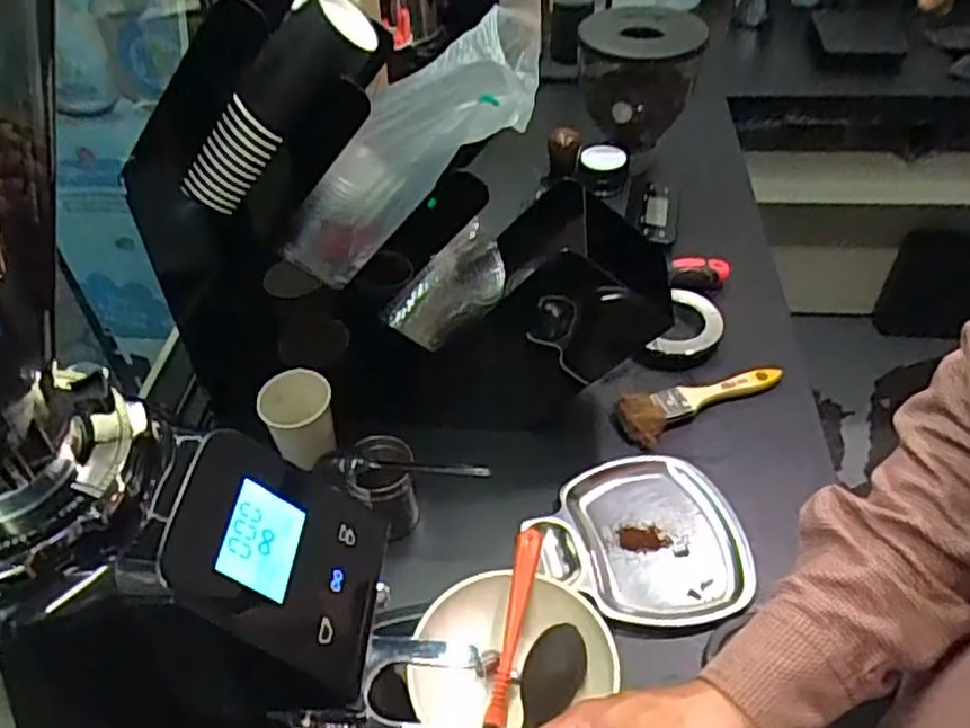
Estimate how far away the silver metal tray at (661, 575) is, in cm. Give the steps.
Endpoints: (521, 528), (743, 528)
True size: about 19.1 cm
Size in pixels = 743 - 521 = 222 px
Focal length: about 780 px
Distance from the camera = focal length * true size / size in pixels = 780 * 19.1 / 222 = 67.1 cm
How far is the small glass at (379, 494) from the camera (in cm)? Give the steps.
Endpoints: (383, 434), (393, 541)
True size: about 9.2 cm
Size in pixels = sqrt((393 - 383)^2 + (541 - 434)^2) = 107 px
Distance from the camera = focal length * true size / size in pixels = 780 * 9.2 / 107 = 67.1 cm
